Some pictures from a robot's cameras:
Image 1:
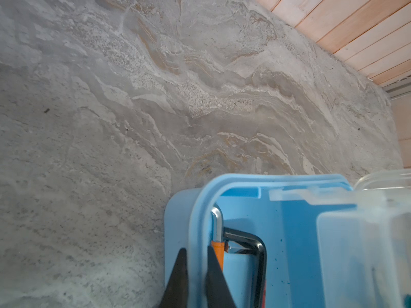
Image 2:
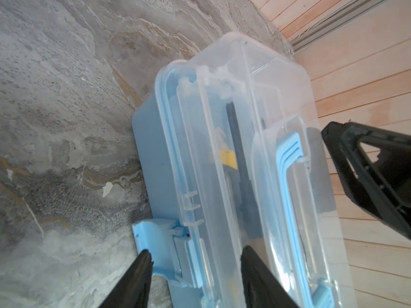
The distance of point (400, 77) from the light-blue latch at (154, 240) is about 73 centimeters.
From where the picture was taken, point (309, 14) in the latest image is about 56 centimeters away.
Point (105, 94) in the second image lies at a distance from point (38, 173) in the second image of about 8 centimeters.
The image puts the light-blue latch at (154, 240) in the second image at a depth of 14 centimeters.
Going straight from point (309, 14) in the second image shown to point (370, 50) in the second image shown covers 20 centimeters.
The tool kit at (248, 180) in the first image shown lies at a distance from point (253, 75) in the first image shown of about 17 centimeters.
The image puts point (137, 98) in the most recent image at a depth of 19 centimeters.
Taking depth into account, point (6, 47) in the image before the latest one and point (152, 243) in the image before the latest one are 16 centimeters apart.
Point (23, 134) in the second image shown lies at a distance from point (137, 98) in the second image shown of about 10 centimeters.
